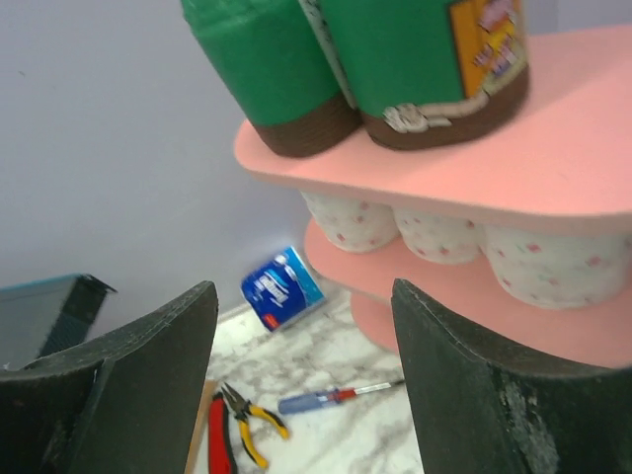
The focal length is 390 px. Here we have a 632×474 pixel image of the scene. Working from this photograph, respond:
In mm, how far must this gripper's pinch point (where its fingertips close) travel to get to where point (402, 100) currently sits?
153

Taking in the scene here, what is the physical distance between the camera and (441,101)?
0.759 feet

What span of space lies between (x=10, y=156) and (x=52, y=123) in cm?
7.6

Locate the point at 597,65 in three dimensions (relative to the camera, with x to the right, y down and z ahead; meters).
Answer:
(0.179, -0.111, 0.246)

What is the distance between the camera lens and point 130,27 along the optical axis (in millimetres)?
441

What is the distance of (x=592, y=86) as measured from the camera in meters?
0.24

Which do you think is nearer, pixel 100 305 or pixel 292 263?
pixel 100 305

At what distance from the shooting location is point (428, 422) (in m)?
0.10

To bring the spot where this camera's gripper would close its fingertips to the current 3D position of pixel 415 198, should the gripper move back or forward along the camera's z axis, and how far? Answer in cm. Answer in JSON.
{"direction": "forward", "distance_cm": 9.5}

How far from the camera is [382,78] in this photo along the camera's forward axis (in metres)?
0.24

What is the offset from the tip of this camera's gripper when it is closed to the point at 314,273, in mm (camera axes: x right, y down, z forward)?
(-2, 44, 579)

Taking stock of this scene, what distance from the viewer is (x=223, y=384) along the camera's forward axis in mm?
654

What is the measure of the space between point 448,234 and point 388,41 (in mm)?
199

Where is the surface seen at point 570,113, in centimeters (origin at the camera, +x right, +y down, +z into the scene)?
(15.0, -7.5, 22.9)

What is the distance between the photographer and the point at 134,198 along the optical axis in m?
0.58

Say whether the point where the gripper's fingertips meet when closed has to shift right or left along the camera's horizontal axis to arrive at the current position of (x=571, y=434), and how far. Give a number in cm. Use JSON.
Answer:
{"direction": "right", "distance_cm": 3.9}

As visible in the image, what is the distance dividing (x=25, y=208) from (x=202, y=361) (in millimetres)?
572

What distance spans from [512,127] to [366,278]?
0.746ft

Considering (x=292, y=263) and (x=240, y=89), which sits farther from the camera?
(x=292, y=263)

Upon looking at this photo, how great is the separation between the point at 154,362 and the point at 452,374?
70 millimetres

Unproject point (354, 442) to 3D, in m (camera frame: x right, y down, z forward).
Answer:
(0.047, 0.270, 0.510)

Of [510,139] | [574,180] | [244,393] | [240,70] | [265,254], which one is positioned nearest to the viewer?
[574,180]

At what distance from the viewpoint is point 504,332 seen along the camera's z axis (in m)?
0.33

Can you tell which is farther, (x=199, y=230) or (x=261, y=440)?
(x=199, y=230)

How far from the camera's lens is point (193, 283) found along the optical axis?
0.71 meters

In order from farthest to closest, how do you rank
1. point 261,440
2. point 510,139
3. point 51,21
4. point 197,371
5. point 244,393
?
point 244,393 → point 261,440 → point 51,21 → point 510,139 → point 197,371

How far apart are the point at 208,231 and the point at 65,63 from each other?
0.30 m
